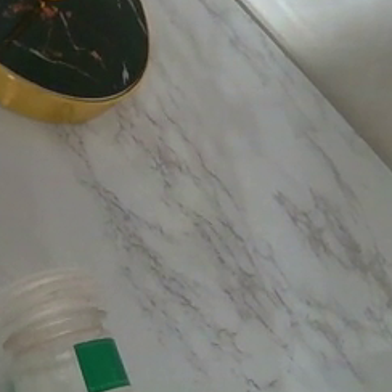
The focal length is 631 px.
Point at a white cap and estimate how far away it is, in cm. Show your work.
Location: (50, 307)
Edge pixels: (1, 325), (97, 288)
Size in the image = sqrt((97 - 1)^2 + (325 - 288)^2) = 103 px
Real size: about 3.7 cm
Depth = focal length * real size / size in the image = 631 * 3.7 / 103 = 22.7 cm
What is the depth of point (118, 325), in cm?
29.3
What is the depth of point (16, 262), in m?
0.266
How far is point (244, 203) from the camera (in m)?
0.411
